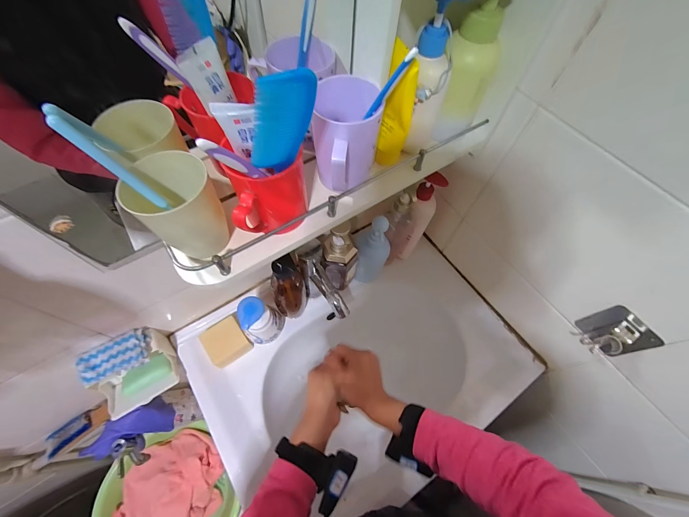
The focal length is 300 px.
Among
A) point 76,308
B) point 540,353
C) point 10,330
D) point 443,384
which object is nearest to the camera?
point 10,330

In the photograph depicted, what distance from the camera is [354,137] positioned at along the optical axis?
327mm

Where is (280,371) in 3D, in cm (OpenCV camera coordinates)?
(-14.0, 24.7, 64.8)

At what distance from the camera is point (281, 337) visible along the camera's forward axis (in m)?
0.639

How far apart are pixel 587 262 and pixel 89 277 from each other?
72.1cm

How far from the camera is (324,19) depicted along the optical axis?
0.365 metres

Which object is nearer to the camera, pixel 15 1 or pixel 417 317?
pixel 15 1

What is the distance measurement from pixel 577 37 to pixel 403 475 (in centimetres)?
65.7

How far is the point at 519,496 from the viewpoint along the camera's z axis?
316mm

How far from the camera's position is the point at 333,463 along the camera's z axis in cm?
39.1

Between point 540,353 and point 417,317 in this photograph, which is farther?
point 417,317

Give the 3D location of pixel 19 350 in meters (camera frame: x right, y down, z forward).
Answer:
(-0.435, 0.123, 0.397)

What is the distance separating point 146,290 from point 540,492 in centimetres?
60.2

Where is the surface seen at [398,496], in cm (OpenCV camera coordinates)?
(8.9, 39.2, 48.8)

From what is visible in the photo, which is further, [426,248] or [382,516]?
[426,248]

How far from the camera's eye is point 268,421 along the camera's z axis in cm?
57.5

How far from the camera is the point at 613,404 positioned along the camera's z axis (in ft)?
1.775

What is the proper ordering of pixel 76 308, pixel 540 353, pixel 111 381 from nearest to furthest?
pixel 76 308
pixel 111 381
pixel 540 353

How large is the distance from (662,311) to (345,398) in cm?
44.8

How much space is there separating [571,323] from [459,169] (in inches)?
13.29

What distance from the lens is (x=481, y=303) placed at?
68.5cm

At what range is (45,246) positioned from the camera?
13.65 inches

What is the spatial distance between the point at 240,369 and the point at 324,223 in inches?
15.61
